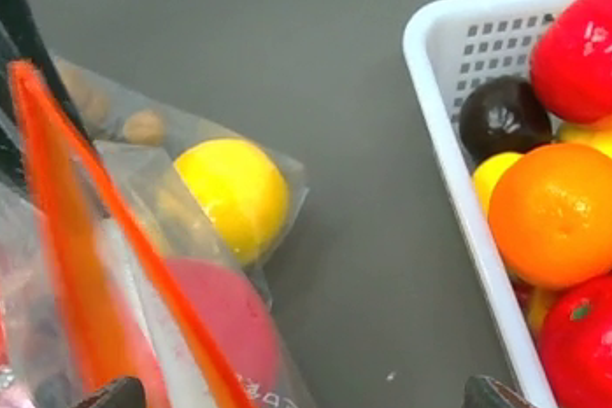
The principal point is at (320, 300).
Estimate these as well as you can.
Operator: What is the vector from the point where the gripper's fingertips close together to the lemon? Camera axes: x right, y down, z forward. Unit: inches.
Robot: (-1.8, -3.3, 9.8)
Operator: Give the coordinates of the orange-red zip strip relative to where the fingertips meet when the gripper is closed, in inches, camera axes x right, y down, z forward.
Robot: (-1.6, -0.4, 0.3)
